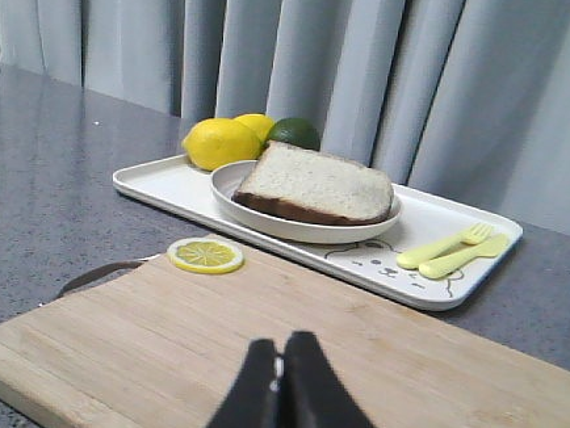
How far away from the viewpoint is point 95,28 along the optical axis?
1080 millimetres

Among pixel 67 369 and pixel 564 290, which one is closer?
pixel 67 369

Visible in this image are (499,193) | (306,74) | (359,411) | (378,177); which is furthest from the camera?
(306,74)

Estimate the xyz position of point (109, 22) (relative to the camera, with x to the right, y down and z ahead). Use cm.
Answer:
(-28.6, -31.2, 105.3)

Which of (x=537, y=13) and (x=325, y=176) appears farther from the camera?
(x=537, y=13)

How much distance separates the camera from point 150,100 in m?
1.033

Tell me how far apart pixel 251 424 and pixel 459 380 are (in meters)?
0.337

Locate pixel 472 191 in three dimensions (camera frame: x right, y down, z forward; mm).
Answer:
(238, -29, 827)

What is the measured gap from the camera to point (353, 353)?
404 millimetres

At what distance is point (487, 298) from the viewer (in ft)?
1.797

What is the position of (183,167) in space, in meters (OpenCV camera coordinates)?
(-0.119, -0.055, 0.754)

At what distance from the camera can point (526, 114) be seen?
0.787 metres

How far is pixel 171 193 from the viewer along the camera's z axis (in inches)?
26.35

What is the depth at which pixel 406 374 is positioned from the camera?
0.392m

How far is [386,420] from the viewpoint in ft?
1.140

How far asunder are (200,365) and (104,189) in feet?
1.118

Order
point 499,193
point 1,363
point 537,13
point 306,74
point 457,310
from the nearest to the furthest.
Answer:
point 1,363, point 457,310, point 537,13, point 499,193, point 306,74

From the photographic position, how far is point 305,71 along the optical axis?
2.909ft

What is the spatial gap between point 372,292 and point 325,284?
5.6 cm

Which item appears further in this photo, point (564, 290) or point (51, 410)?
point (564, 290)

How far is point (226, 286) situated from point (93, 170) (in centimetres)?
31.8

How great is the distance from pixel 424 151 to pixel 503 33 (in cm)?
16.3

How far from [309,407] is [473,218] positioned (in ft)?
2.190
